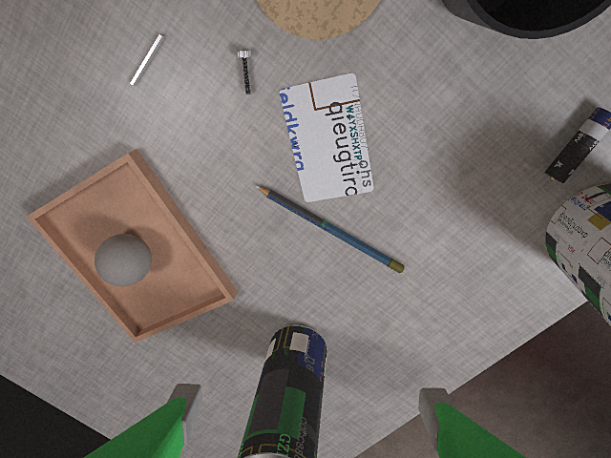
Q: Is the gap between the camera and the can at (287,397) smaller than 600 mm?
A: Yes.
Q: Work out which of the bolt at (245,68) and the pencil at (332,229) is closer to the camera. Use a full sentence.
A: In the comparison between the bolt at (245,68) and the pencil at (332,229), the closer to the camera is the bolt.
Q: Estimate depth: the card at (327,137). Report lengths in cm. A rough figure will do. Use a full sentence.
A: Looking through the camera, the card at (327,137) is about 29 cm away.
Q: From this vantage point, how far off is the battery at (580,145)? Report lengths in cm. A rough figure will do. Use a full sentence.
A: In camera coordinates, the battery at (580,145) has a depth of 26 cm.
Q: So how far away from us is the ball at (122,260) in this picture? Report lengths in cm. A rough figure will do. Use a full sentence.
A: In camera coordinates, the ball at (122,260) has a depth of 31 cm.
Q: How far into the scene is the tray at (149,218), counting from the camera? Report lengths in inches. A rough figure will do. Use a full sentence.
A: In camera coordinates, the tray at (149,218) has a depth of 13 in.
